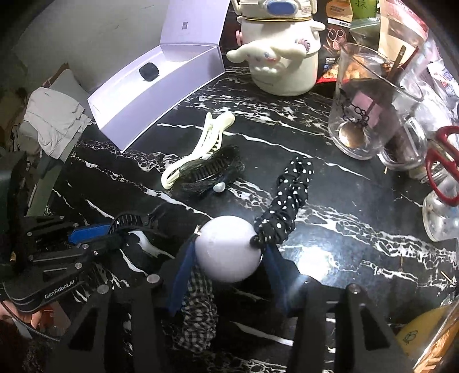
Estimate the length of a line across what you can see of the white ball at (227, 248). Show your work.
Physical size ≈ 3.8 cm
Opposite edges: (196, 258), (250, 242)
Apparent size = √((250 - 196)² + (258 - 242)²) = 56 px
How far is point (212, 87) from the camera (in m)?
0.250
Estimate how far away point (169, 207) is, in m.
0.182
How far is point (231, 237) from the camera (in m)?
0.111
